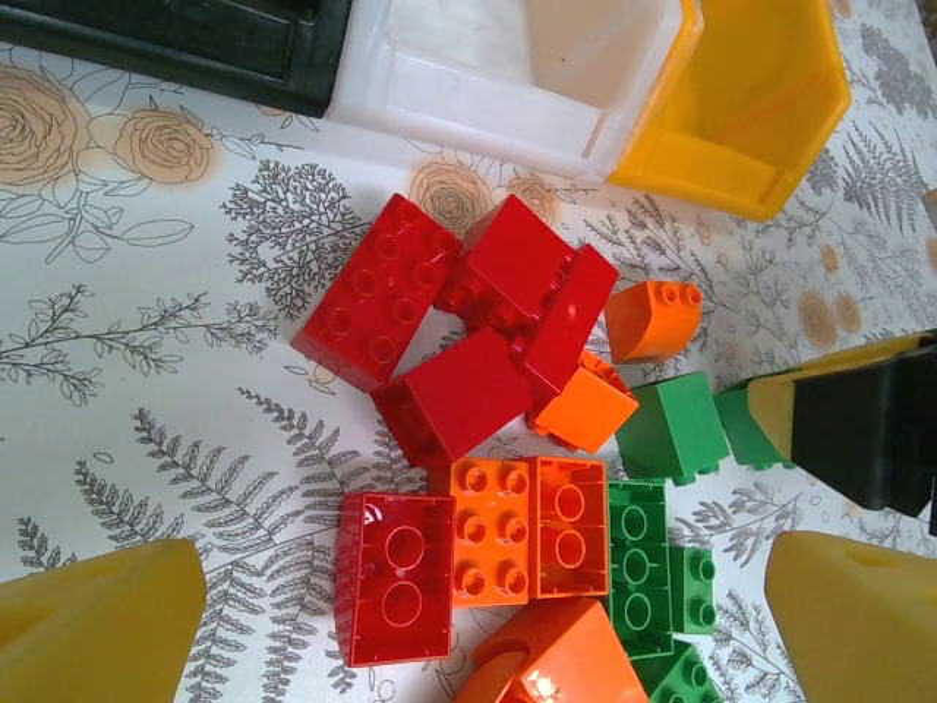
Would shifting the green brick at pixel [671, 438] a little to the right in the picture bring it closer to the orange brick at pixel [489, 489] there?
=> no
After img = np.fliplr(img), which side of the green brick at pixel [671, 438] is the orange brick at pixel [489, 489] on, left or right?
=> right
